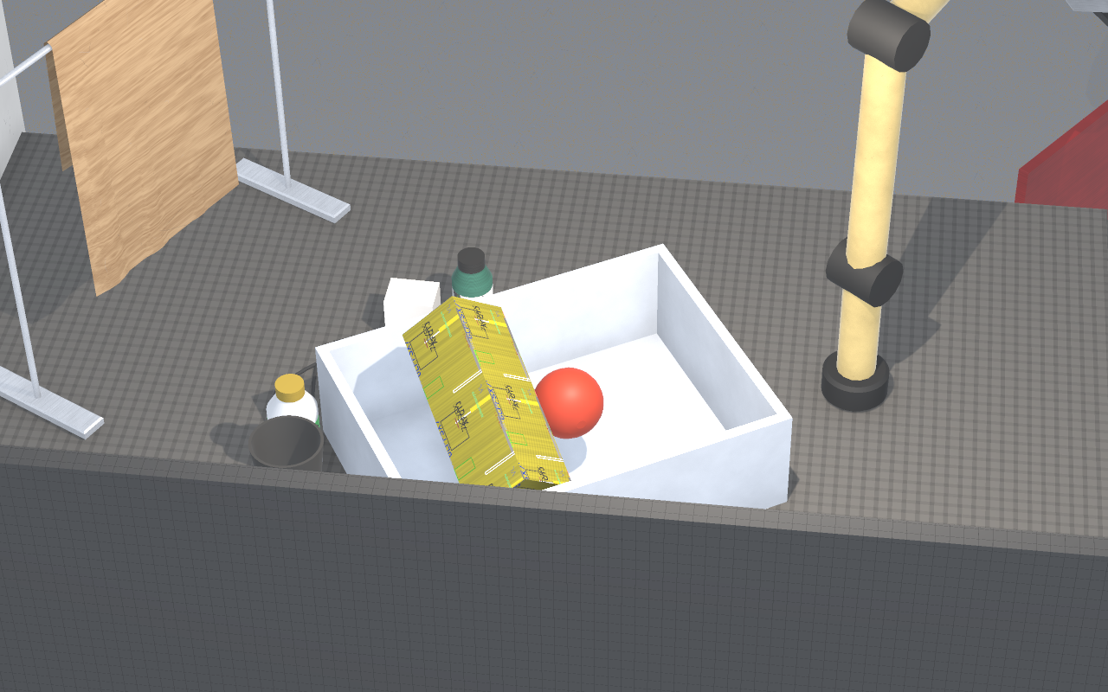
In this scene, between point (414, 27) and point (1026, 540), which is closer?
point (1026, 540)

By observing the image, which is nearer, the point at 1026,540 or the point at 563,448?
the point at 1026,540

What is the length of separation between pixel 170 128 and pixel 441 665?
0.91 m

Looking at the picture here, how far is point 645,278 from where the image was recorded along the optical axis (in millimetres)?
2903

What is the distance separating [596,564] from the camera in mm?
2096

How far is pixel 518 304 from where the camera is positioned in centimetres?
284.8

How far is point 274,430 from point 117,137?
1.184 ft

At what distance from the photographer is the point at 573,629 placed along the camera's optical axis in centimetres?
215.1

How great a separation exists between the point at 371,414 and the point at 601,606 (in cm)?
77.8

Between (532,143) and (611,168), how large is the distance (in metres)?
0.15

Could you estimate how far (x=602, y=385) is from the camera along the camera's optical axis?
9.525 ft

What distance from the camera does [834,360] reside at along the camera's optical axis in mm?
2881

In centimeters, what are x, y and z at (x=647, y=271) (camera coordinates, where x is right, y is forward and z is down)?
(10.1, 289.7, -8.1)

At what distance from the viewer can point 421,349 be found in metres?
2.70

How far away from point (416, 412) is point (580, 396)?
9.57 inches

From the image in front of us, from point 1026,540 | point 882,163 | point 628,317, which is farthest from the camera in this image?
point 628,317

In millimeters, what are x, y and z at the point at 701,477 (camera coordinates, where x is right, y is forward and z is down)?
(148, 2692, 133)

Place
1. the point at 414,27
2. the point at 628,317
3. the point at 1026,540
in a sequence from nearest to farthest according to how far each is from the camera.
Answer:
the point at 1026,540
the point at 628,317
the point at 414,27

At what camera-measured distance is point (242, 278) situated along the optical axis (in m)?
3.05

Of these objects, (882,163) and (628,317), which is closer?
(882,163)

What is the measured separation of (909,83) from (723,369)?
6.828 feet

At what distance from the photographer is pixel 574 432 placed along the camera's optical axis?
2722mm

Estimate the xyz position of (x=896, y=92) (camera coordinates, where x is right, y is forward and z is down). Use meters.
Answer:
(0.333, 2.610, -0.246)
